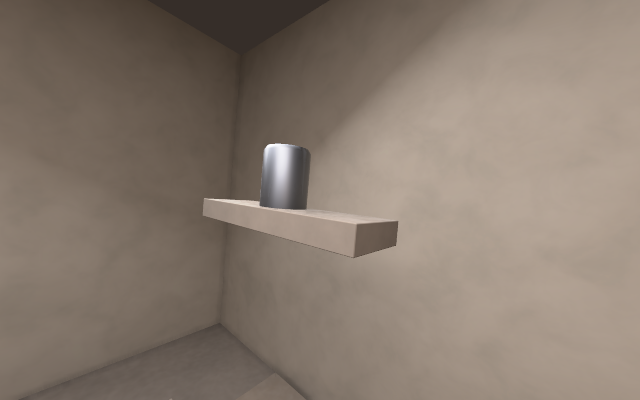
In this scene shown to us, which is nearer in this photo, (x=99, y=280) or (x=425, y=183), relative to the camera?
(x=425, y=183)

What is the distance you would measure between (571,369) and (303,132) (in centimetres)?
149.9

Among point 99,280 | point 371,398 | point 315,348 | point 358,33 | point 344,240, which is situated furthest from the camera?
point 99,280

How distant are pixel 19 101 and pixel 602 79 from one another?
7.843ft

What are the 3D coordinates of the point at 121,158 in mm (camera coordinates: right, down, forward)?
(-1269, -265, 1439)

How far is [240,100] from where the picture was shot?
6.467ft

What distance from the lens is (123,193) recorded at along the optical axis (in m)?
1.459

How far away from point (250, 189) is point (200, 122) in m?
0.656

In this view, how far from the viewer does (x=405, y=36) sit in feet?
3.447

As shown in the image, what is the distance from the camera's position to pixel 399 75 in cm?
106.1

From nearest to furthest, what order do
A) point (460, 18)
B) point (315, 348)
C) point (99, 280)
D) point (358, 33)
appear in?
point (460, 18) → point (358, 33) → point (315, 348) → point (99, 280)

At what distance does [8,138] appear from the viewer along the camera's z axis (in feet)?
3.649

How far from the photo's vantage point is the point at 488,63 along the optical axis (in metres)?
0.843

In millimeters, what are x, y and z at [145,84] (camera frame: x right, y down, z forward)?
(-1165, -771, 1502)

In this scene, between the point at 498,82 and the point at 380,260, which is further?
the point at 380,260

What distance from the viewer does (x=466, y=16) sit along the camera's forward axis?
0.895 m

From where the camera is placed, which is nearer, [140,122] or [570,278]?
[570,278]

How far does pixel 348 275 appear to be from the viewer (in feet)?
3.910

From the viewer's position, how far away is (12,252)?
1147mm

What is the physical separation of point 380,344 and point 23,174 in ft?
6.508

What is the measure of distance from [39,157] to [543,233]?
89.72 inches

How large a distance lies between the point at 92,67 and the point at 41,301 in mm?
1345

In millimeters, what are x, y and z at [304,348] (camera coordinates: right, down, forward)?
(-94, 903, 1368)
